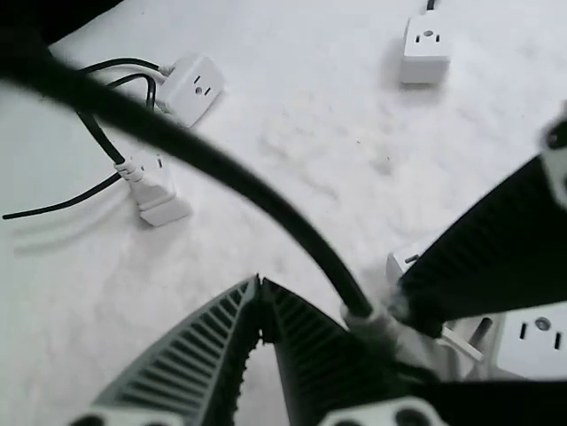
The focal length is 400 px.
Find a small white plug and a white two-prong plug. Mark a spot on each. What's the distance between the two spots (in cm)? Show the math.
Small white plug: pixel (426, 59), depth ~ 24.0 cm
White two-prong plug: pixel (146, 173), depth ~ 22.6 cm
Offset across the image ~ 17.7 cm
Depth offset = 24.0 - 22.6 = 1.4 cm
Total distance = sqrt(offset across the image**2 + depth offset**2) = sqrt(17.7**2 + 1.4**2) = 17.8 cm
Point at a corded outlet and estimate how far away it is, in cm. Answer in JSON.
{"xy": [530, 348], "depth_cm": 15.9}
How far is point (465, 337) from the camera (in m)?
0.181
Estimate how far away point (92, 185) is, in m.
0.289
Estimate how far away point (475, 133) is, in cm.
23.3
